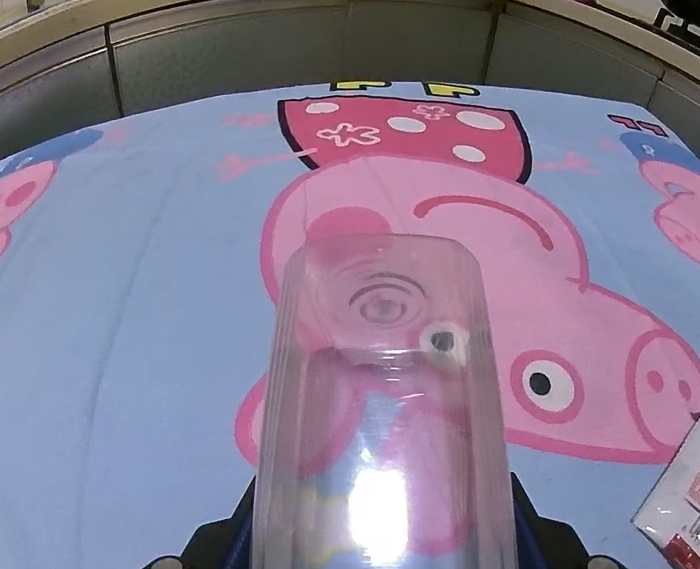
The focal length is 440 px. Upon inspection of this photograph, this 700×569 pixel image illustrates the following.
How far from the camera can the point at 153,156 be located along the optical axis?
0.292m

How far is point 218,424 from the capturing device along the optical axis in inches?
5.82

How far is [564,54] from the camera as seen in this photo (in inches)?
27.86

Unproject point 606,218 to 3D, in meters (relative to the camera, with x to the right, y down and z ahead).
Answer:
(0.167, -0.051, 0.252)

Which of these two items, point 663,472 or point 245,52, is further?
point 245,52

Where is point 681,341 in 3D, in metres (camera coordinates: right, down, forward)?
(0.177, 0.022, 0.183)

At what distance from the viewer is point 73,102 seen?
1.537 feet

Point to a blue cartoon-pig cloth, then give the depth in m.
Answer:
(105, 345), 0.171 m

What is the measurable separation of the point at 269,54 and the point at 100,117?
0.268 metres

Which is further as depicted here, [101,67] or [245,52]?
[245,52]

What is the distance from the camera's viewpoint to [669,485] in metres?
0.129

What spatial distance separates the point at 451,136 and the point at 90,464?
0.997 ft

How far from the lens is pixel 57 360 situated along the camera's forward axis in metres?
0.165

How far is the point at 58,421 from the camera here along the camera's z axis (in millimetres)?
145

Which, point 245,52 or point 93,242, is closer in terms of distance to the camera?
point 93,242

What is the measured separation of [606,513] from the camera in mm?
124

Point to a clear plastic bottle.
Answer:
(381, 487)

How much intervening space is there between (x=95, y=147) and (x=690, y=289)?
458mm

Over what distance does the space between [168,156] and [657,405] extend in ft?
1.102
